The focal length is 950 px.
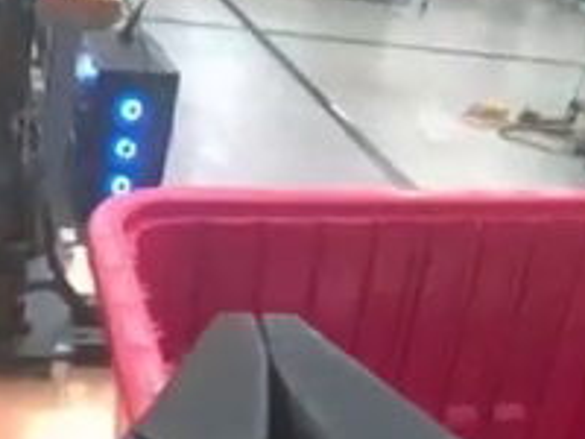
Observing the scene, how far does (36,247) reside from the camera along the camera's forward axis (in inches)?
25.84

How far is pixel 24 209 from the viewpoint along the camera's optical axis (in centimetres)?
62.8

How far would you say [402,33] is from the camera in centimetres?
571.7

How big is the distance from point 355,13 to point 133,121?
3252mm

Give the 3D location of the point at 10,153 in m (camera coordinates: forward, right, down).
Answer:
(0.609, -0.187, -0.043)

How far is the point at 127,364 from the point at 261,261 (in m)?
0.17

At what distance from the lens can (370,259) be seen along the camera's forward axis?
0.55 meters

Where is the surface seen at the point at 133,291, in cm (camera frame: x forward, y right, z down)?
(40.8, -7.0, 3.1)

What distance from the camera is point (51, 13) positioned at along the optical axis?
188.7cm

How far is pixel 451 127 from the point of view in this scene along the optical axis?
449.9 cm

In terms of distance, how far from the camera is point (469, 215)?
55.6 centimetres

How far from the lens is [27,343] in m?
0.67

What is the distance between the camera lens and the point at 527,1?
5905mm

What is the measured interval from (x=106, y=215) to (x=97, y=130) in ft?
8.27

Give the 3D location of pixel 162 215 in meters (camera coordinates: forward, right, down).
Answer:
(0.497, -0.070, -0.002)

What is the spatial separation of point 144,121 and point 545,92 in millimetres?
2781
